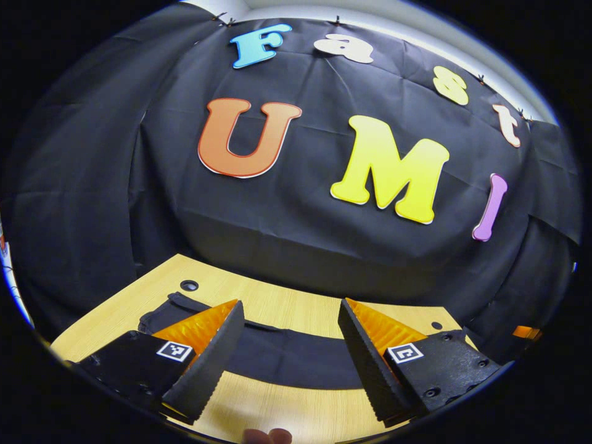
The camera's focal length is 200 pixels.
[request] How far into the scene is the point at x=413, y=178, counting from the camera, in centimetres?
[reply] roughly 52.4 centimetres
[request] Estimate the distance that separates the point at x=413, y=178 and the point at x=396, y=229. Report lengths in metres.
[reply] roughly 0.191 metres
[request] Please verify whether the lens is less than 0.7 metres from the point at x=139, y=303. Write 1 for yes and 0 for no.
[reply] 1
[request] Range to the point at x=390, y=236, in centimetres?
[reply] roughly 56.9 centimetres
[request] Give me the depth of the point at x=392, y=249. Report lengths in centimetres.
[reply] roughly 57.9 centimetres
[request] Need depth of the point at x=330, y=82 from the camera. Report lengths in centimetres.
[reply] roughly 49.3 centimetres
